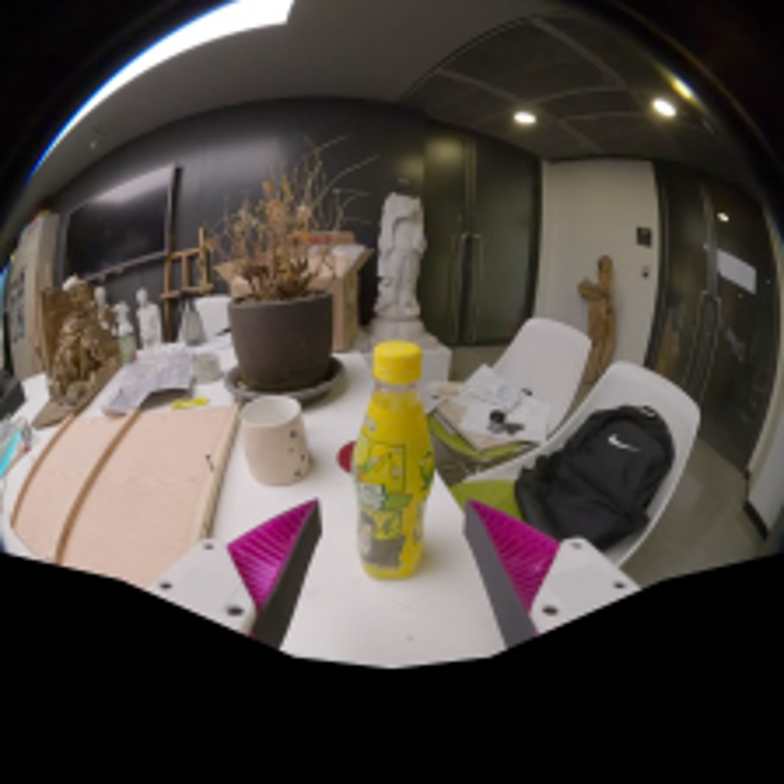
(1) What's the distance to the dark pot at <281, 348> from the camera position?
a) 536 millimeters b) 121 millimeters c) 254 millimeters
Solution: a
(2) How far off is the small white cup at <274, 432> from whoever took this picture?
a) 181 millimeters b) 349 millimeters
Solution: b
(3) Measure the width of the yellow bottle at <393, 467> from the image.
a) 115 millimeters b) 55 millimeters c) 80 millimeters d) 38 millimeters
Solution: b
